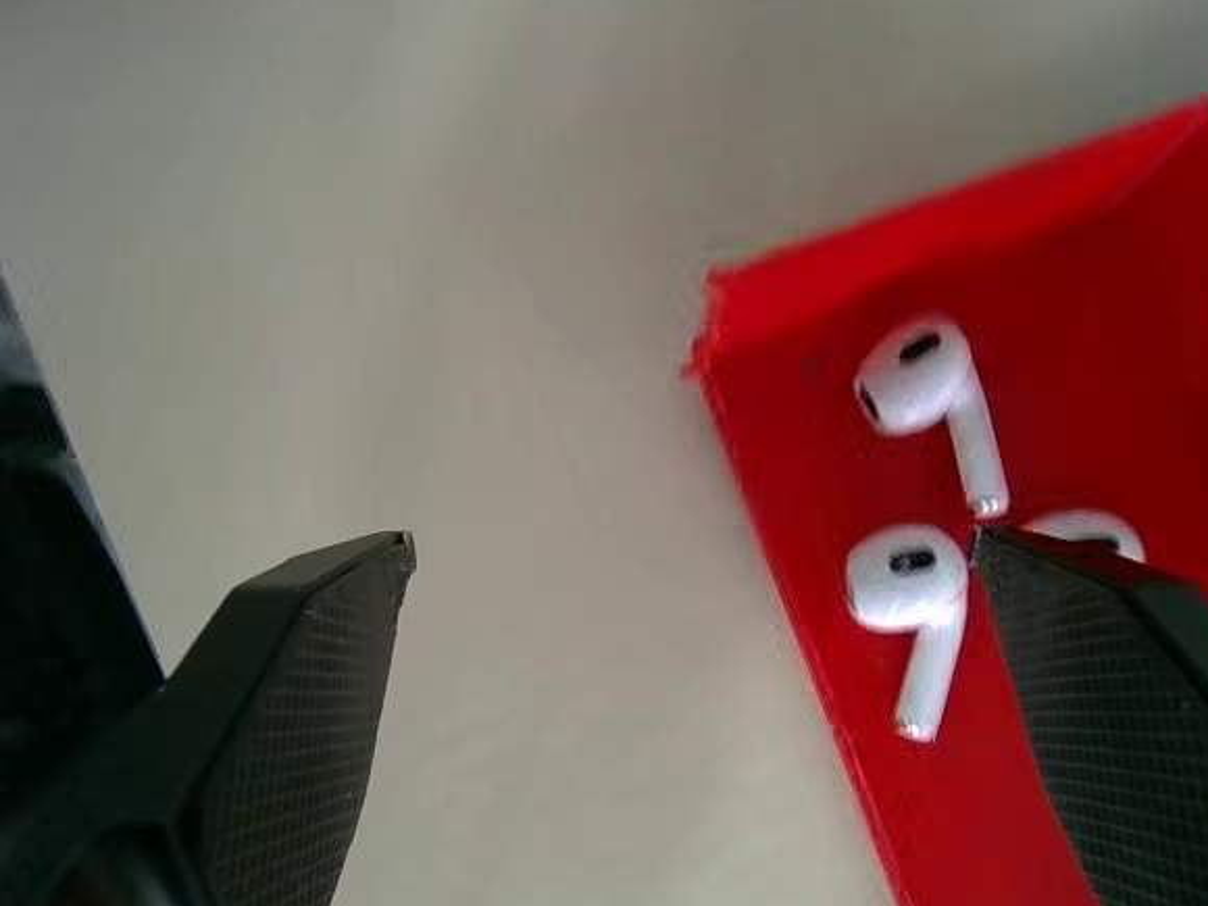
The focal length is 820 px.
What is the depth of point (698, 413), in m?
0.174
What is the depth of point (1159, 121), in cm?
13.9
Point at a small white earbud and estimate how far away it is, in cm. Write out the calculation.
Position in the image: (904, 573)
Edges: (907, 525), (907, 736)
Size in the image = 736 - 525 = 211 px
Real size: about 4.1 cm
Distance from the camera = focal length * real size / size in the image = 820 * 4.1 / 211 = 15.9 cm
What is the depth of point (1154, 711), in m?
0.068
